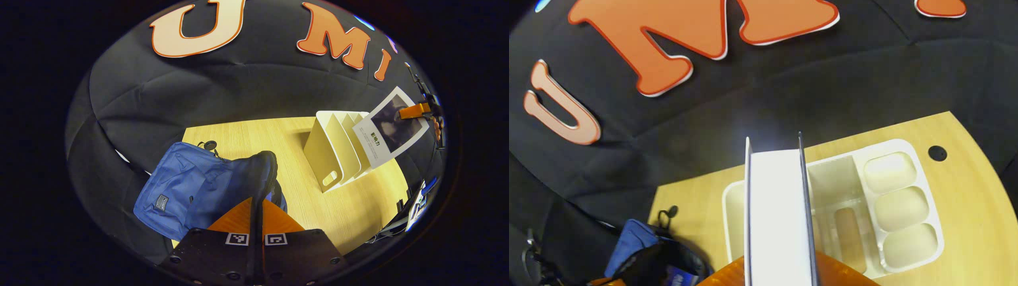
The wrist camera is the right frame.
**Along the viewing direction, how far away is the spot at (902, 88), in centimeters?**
I'd estimate 37.3 centimeters.

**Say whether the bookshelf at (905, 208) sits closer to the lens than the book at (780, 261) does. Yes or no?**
No

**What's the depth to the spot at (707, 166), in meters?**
The depth is 0.641 meters.

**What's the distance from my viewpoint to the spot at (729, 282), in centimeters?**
9.2 centimeters or so.

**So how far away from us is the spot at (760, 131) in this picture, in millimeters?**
Approximately 496 millimeters.

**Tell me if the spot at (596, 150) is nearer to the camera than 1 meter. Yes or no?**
Yes

